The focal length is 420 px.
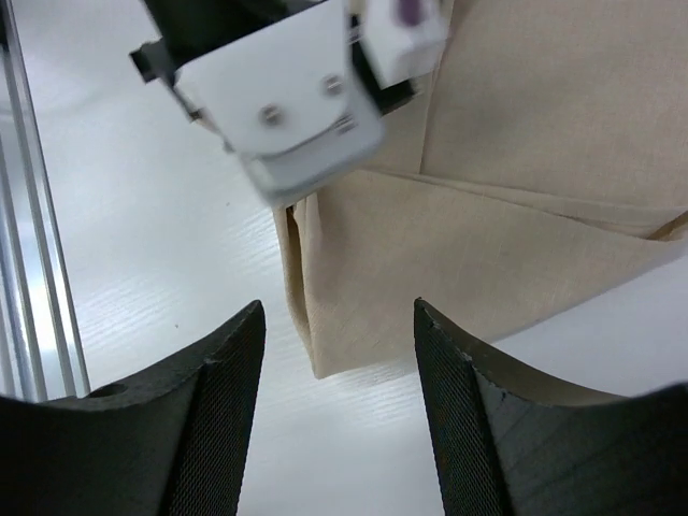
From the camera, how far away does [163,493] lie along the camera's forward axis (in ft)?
0.22

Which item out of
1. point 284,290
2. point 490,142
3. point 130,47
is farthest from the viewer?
point 130,47

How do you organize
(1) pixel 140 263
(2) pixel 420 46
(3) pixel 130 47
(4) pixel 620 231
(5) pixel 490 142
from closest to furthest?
(2) pixel 420 46
(4) pixel 620 231
(5) pixel 490 142
(1) pixel 140 263
(3) pixel 130 47

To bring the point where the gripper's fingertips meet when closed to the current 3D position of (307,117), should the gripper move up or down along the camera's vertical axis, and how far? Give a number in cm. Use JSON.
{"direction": "up", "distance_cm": 6.0}

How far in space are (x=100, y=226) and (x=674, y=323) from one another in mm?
395

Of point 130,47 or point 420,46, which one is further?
point 130,47

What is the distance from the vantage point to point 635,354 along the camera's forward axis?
217mm

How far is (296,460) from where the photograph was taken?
0.880ft

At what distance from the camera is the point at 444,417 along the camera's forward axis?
0.346 feet

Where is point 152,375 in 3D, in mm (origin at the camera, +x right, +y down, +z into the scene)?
(-41, 25, 89)

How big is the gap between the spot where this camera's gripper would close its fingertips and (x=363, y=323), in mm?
117

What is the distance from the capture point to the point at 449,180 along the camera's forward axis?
257mm

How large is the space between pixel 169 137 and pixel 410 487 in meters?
0.30

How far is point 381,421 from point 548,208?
0.523ft

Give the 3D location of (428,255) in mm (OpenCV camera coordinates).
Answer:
(53, -2, 256)

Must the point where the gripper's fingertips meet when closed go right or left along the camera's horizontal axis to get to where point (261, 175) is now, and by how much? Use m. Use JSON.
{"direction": "left", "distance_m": 0.022}

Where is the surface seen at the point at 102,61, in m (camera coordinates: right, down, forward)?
(-0.208, -0.172, 0.362)

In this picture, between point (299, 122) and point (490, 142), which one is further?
point (490, 142)

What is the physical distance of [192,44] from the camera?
161 millimetres

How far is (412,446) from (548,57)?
0.791 feet

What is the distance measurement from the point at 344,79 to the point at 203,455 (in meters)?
0.10

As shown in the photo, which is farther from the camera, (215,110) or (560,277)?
(560,277)

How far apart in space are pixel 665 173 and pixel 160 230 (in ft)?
1.08

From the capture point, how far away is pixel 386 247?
26.5 cm

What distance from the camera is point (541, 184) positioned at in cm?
24.0

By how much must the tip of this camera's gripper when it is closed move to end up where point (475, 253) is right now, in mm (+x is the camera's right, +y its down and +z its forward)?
(81, -24, 99)

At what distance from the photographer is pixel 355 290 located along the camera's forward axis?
268 millimetres
